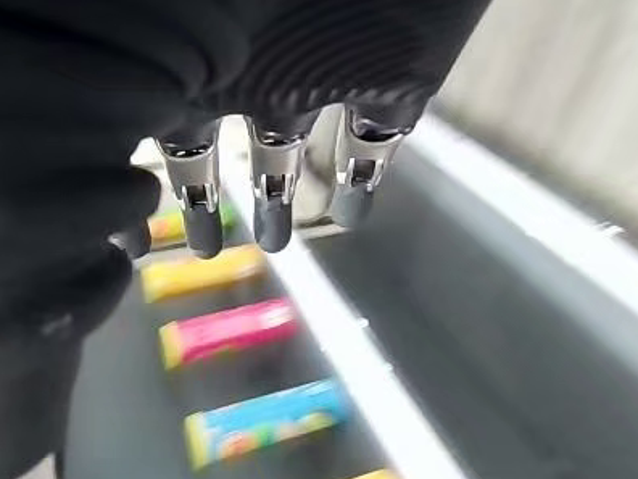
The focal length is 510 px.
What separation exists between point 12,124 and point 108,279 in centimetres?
2.5

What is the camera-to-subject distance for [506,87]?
0.973 m

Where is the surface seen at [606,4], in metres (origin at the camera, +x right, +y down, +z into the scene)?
(0.466, -0.386, 0.968)

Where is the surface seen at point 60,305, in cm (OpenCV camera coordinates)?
(-3.2, 0.8, 5.9)

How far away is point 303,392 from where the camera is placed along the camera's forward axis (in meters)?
0.532

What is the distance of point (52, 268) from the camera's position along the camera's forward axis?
0.184ft

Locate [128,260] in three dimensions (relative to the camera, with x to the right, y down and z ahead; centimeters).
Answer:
(-2.8, 0.3, 7.2)

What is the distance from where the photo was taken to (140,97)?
0.061 meters

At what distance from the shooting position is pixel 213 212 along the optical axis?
168 mm

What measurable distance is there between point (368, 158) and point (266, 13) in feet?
0.292

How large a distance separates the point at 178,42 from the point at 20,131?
0.85 inches

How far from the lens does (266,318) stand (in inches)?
24.57

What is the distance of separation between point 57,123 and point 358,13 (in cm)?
4.2

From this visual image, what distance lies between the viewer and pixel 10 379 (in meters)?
0.055

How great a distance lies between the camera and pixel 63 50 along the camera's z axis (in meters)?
0.050

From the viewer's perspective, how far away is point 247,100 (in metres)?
0.086

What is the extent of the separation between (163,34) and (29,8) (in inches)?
0.57
